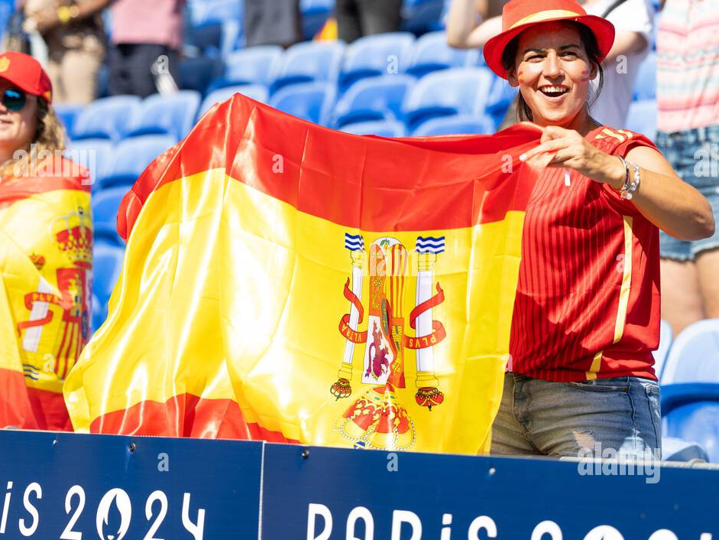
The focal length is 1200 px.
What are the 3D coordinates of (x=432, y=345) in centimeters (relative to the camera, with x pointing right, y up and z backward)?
(17, -17, -274)

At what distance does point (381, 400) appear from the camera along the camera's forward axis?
2745 millimetres

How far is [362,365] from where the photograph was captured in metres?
2.81

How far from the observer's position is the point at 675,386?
13.6 ft

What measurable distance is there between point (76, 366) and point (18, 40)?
21.0 feet

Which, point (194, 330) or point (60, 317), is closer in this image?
point (194, 330)

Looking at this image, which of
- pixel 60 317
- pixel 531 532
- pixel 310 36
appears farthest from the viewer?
pixel 310 36

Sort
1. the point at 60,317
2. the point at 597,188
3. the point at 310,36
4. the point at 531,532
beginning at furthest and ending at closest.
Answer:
the point at 310,36 > the point at 60,317 > the point at 597,188 > the point at 531,532

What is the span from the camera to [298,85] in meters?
8.06

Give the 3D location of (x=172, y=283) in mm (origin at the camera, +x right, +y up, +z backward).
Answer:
(-467, -34, -3009)

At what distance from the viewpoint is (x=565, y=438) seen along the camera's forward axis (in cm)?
256

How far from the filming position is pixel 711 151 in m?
4.34

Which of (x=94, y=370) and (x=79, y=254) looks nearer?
(x=94, y=370)

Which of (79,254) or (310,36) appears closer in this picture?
(79,254)

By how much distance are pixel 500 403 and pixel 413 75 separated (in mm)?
5611

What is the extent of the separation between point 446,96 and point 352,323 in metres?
4.60

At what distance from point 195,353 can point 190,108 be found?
5146 millimetres

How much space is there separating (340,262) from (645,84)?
4.44 metres

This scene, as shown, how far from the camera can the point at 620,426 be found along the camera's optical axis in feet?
8.37

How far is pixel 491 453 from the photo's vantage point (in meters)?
2.66

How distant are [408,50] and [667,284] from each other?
3.94 metres

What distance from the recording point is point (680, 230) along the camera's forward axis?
255cm

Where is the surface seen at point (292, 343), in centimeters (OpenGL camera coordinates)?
(-16, -17, -285)
